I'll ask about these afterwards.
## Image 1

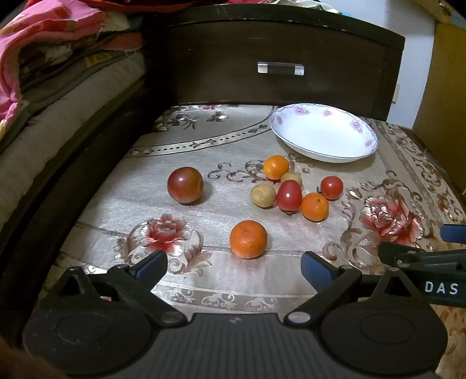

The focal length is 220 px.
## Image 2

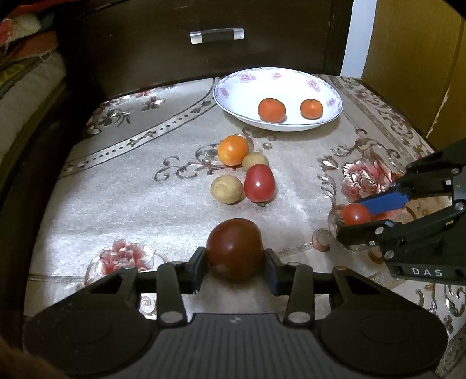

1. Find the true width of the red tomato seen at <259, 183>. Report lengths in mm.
Approx. 28 millimetres.
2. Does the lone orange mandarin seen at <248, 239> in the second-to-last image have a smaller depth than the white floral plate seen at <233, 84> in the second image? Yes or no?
Yes.
